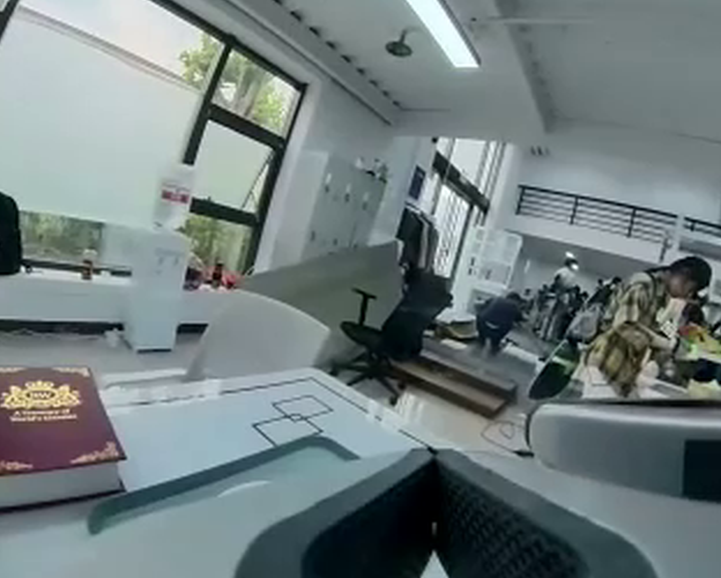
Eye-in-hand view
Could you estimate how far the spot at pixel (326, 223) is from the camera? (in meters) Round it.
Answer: It's 3.26 m away.
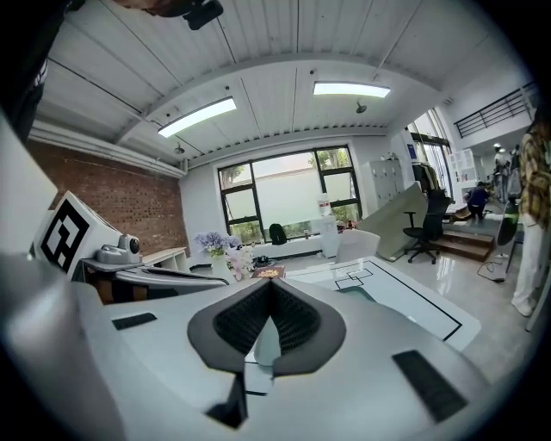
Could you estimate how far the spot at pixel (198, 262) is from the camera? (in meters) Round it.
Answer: It's 3.17 m away.
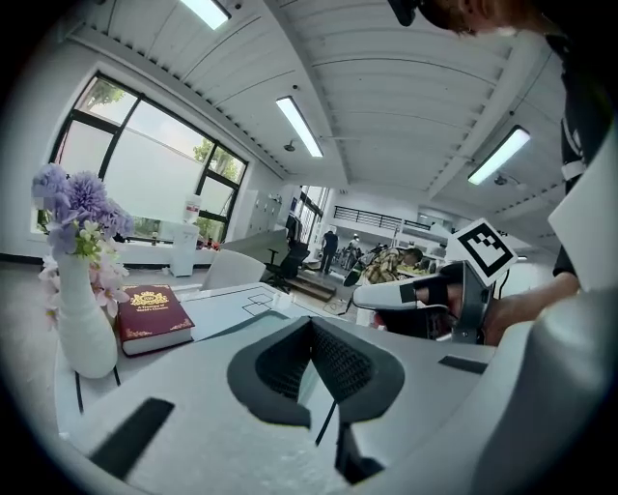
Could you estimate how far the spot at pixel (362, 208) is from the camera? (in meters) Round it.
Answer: It's 4.85 m away.
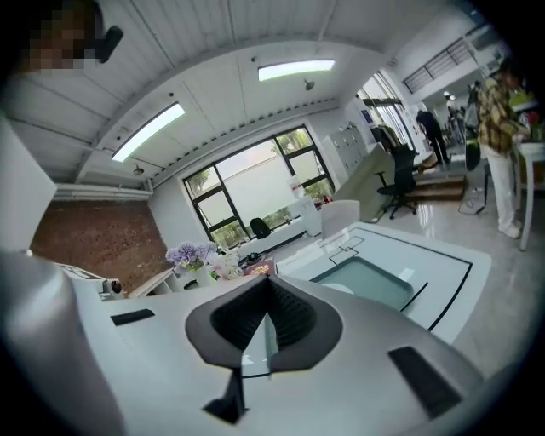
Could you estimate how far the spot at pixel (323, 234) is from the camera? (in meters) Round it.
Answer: It's 1.13 m away.
